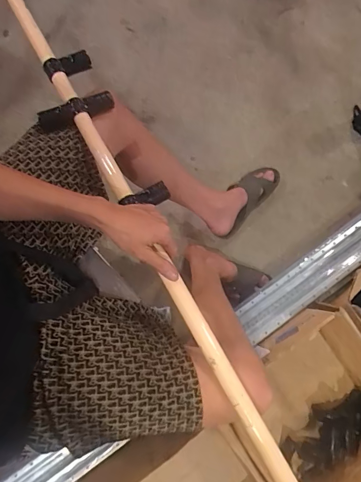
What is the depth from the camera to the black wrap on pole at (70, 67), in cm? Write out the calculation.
Edge pixels: (44, 71), (90, 59)
True span parallel to the image plane ~ 8.7 cm
Apparent span = sqrt((90 - 44)**2 + (71 - 59)**2) = 48 px
Focal length ~ 380 px
Distance from the camera = focal length * true span / apparent span = 380 * 8.7 / 48 = 68.9 cm
